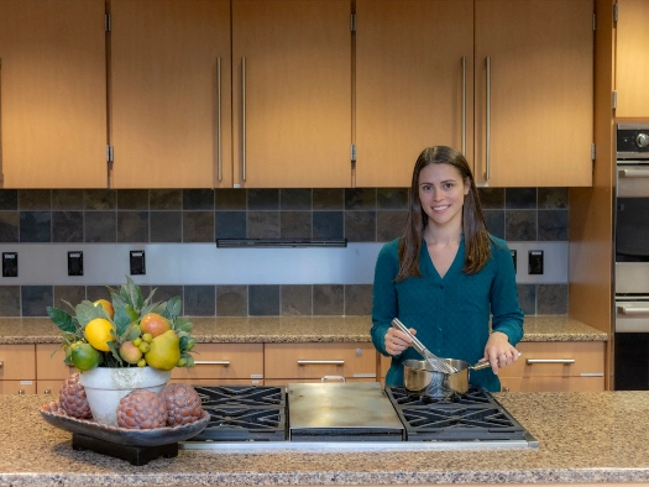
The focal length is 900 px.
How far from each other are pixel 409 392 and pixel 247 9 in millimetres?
2042

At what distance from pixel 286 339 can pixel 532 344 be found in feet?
3.19

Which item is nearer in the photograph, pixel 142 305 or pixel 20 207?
pixel 142 305

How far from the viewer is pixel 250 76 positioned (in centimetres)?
366

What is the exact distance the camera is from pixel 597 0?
3.70 meters

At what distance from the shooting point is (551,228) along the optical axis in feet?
13.5

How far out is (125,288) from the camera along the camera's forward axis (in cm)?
179

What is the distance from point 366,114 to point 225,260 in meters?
0.94

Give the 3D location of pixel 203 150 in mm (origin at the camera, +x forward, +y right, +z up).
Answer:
(3664, -496, 382)

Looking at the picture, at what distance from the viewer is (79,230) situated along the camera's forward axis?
4.02m

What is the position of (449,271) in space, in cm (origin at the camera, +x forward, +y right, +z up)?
(253, 35, -8)

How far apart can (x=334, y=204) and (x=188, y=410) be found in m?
2.42

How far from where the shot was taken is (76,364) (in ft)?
5.56

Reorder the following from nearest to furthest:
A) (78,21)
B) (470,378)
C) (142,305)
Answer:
(142,305) < (470,378) < (78,21)

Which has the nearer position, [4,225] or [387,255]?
[387,255]

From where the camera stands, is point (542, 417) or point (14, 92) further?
point (14, 92)

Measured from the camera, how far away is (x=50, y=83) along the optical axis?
3.63 m

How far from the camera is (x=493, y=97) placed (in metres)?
3.71

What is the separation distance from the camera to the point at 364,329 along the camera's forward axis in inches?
145

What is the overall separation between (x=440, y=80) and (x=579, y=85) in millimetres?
572

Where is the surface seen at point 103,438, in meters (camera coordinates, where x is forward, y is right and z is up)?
(1.73, -0.43, -0.38)

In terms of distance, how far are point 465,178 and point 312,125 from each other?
1303 mm

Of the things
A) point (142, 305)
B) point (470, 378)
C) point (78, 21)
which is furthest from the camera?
point (78, 21)
